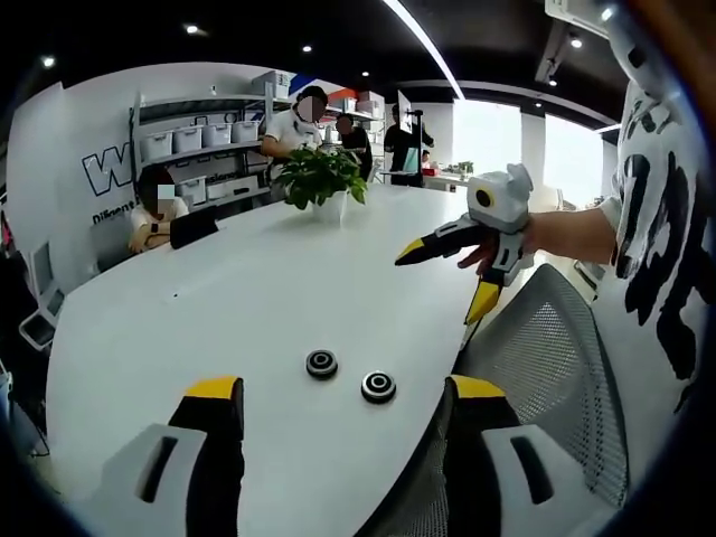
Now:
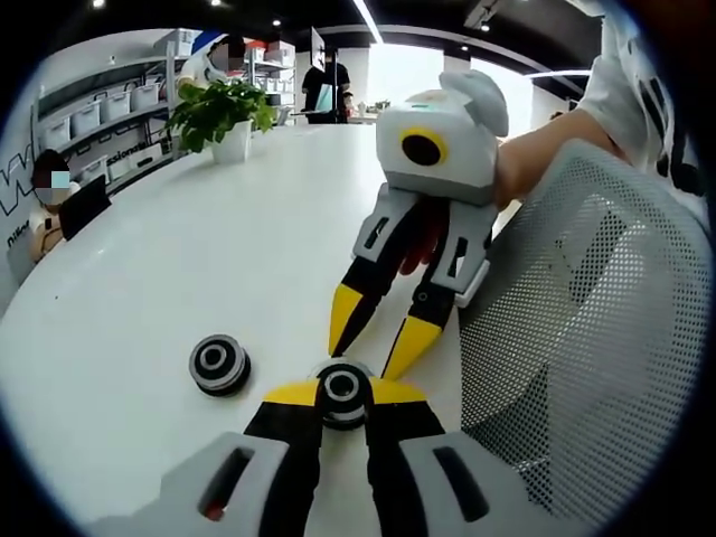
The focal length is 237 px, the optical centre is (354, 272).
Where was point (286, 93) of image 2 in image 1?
[377, 145]
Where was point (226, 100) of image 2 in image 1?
[328, 172]
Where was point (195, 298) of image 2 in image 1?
[308, 328]
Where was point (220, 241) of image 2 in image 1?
[325, 295]
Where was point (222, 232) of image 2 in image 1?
[325, 289]
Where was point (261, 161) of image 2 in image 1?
[354, 228]
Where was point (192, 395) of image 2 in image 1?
[301, 375]
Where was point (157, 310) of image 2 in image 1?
[280, 329]
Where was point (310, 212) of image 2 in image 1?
[386, 286]
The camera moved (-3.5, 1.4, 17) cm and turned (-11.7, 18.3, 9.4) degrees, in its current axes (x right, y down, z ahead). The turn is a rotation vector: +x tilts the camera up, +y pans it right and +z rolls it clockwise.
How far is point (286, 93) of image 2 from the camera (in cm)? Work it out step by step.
In image 1: (377, 145)
Lens distortion: too large to triangulate
Estimated depth ≈ 326.5 cm
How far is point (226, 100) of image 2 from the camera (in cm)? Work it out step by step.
In image 1: (328, 172)
Lens distortion: too large to triangulate
Estimated depth ≈ 46.4 cm
